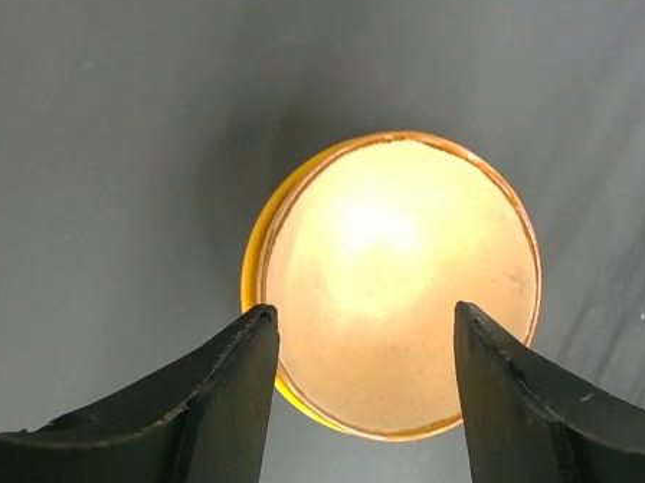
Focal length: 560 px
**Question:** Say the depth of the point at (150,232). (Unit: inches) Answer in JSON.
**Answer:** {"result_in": 10.3}

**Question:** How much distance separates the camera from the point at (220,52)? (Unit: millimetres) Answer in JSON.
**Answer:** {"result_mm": 262}

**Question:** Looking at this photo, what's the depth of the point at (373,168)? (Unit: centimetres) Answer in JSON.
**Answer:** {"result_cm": 19.8}

